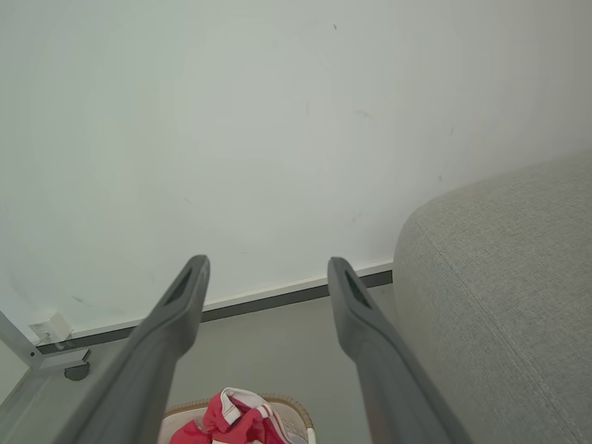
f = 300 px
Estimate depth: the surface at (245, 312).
Approximately 853 mm.
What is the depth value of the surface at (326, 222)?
Approximately 730 mm.
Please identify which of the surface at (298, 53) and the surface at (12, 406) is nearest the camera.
The surface at (298, 53).
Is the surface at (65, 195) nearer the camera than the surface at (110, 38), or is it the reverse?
The surface at (110, 38).
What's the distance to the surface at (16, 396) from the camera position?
Approximately 709 mm.
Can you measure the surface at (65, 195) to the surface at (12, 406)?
Approximately 607 mm.
